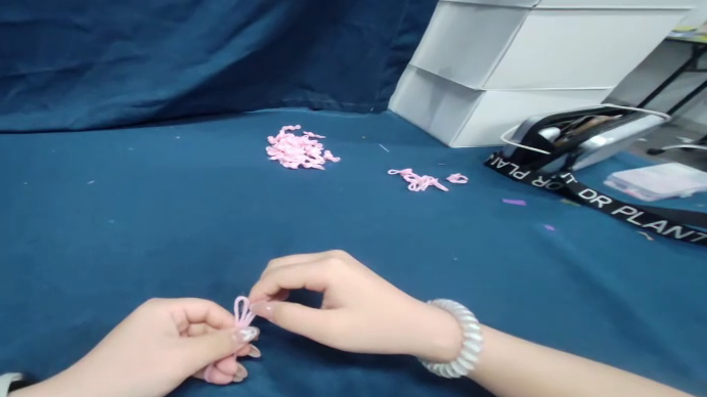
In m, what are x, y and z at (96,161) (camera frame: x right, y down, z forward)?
(-0.377, -0.077, 0.397)

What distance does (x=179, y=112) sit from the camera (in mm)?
552

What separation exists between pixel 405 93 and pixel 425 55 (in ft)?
0.324

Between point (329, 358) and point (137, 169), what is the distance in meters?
0.393

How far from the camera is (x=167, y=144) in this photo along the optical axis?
19.00 inches

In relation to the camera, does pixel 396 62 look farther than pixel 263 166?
Yes

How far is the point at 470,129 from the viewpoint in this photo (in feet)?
2.086

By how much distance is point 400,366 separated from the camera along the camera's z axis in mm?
256

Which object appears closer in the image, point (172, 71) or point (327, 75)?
point (172, 71)

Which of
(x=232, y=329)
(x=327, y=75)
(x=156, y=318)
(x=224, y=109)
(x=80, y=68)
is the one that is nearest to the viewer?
(x=156, y=318)

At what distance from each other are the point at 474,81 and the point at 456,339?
0.516 meters

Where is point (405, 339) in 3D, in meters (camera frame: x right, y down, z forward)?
(0.027, 0.105, 0.198)

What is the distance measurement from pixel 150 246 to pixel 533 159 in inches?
21.45

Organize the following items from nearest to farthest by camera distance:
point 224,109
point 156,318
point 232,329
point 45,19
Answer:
point 156,318, point 232,329, point 45,19, point 224,109

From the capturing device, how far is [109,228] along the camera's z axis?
29.6 cm

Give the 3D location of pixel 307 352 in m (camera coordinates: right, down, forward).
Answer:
(-0.033, 0.152, 0.238)

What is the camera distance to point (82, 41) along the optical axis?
40.6 cm

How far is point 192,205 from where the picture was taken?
362mm

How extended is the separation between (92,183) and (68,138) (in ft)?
0.659

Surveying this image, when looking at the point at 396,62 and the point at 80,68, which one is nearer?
the point at 80,68

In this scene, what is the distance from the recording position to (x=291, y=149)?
20.59 inches

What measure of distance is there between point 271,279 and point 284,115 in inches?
22.40

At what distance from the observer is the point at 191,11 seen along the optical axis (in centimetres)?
45.3
